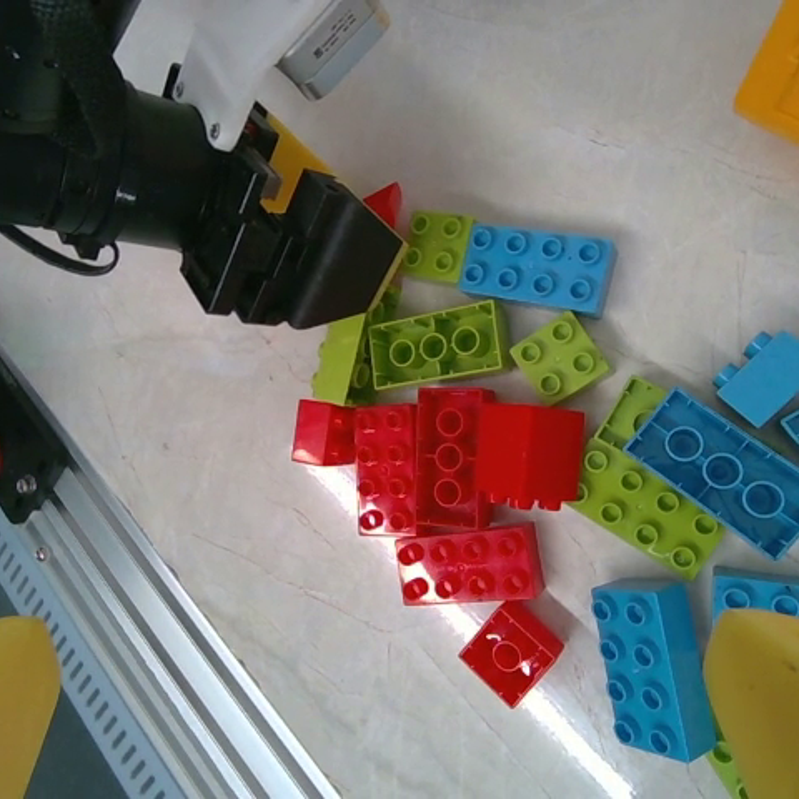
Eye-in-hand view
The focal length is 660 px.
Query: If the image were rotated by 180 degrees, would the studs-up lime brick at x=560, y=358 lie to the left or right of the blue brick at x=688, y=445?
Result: right
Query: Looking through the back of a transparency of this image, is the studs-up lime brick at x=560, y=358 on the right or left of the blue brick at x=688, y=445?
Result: right
